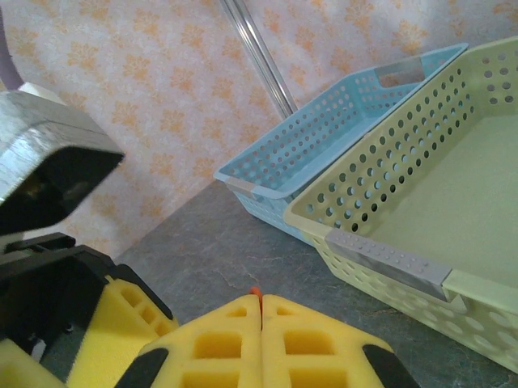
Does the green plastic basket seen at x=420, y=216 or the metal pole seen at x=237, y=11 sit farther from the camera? the metal pole
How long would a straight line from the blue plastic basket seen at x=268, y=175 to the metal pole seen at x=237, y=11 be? 43.0 centimeters
